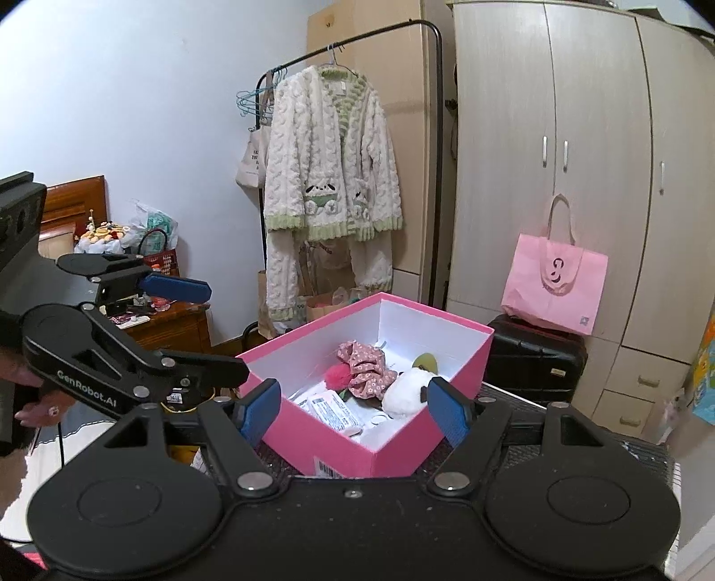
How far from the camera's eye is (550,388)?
86.3cm

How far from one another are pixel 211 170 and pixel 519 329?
1438 millimetres

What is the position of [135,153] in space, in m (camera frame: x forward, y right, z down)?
(1.072, -0.915, -0.663)

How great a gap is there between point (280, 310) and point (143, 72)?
1.236 metres

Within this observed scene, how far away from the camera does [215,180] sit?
1.391m

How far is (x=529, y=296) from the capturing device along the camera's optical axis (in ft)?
3.032

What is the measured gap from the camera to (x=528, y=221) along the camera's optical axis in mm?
971

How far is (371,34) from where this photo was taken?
850mm

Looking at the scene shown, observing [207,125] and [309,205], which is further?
[207,125]

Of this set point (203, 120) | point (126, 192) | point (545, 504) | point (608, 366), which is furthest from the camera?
point (203, 120)

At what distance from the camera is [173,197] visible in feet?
4.175

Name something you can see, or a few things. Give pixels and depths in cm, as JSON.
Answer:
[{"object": "red pompom", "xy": [336, 376], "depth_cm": 45.1}, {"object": "fluffy white robe", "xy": [330, 179], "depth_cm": 106.7}, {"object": "wooden nightstand", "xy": [170, 322], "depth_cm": 107.7}, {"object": "white plush", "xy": [406, 393], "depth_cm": 38.9}, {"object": "open pink box", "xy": [468, 362], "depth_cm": 37.0}, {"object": "black suitcase", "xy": [536, 358], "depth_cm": 87.9}]

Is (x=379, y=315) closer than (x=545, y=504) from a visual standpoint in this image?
No

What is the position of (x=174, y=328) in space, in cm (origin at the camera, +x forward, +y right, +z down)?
(109.9, -64.9, 6.6)

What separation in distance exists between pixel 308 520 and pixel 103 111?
157.0 cm

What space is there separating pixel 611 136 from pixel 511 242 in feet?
1.733

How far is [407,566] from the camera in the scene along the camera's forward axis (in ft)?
0.119

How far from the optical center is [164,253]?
4.011 feet
